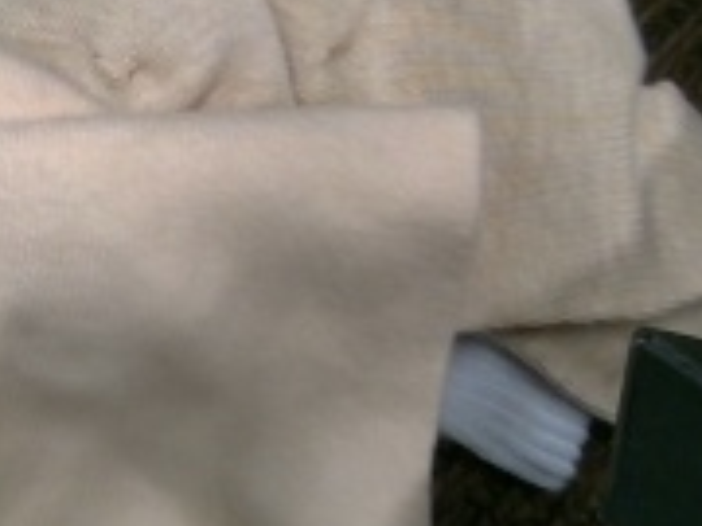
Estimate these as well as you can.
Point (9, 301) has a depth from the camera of 11.2 centimeters.
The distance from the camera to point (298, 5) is 14.3 centimeters.
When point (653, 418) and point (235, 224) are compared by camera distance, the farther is point (235, 224).
